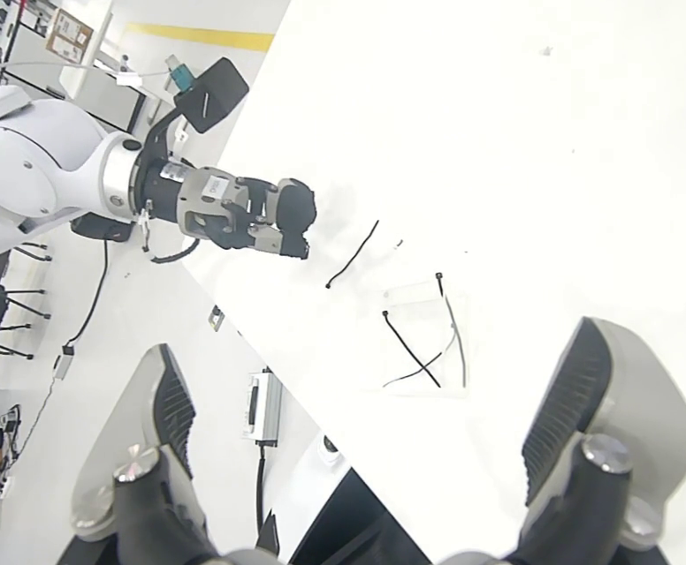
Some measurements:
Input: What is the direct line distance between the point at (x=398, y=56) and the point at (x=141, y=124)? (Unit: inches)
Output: 140.5 in
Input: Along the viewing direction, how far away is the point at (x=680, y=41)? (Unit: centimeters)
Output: 28.3 cm
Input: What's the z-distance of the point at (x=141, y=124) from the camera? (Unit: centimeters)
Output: 345.8 cm
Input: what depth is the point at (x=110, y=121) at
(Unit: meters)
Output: 3.459 m
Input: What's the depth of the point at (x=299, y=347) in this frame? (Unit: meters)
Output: 0.467 m
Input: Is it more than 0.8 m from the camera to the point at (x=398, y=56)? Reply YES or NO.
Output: NO
